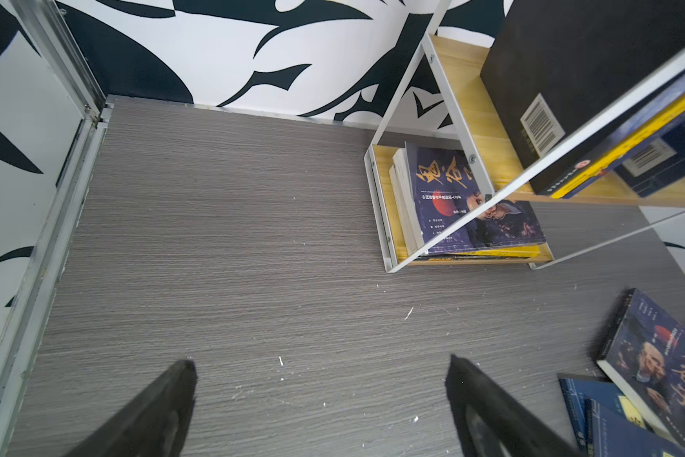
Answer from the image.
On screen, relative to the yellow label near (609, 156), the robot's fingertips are lower.
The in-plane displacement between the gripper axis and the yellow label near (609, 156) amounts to 20.4 centimeters to the right and 4.6 centimeters up.
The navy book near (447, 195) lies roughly 33.9 centimeters from the fingertips.
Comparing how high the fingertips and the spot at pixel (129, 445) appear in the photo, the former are higher.
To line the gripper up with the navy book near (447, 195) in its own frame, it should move 18.1 centimeters to the right and 4.1 centimeters down.
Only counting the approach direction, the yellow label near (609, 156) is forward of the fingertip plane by 12.2 centimeters.
